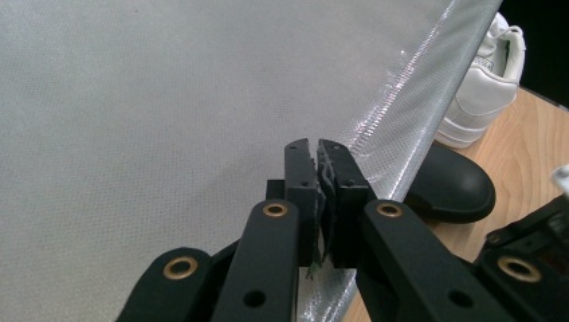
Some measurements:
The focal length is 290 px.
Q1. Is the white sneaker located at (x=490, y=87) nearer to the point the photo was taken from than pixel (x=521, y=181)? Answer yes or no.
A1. Yes

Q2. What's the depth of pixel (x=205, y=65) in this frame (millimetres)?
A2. Close to 149 mm.

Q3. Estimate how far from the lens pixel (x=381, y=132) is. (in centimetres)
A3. Roughly 13 cm from the viewpoint.

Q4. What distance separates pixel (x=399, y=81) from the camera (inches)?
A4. It's about 6 in away.

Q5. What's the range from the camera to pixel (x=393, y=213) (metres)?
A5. Close to 0.07 m.

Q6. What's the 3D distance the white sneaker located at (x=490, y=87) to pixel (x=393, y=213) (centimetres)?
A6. approx 31 cm

